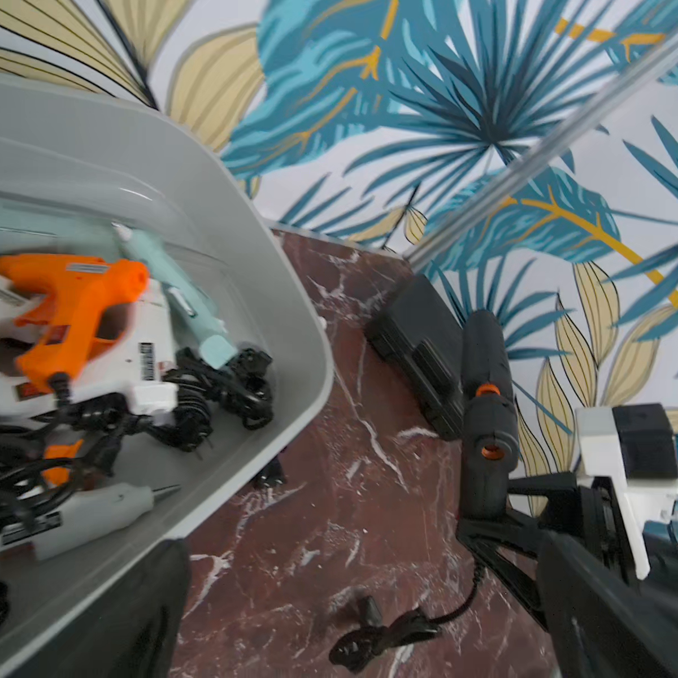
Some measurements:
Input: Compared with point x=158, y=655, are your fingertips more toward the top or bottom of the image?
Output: top
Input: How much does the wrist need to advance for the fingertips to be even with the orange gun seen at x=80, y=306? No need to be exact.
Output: 0.17 m
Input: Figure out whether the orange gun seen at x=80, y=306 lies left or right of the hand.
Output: left
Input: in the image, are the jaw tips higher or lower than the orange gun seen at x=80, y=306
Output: lower
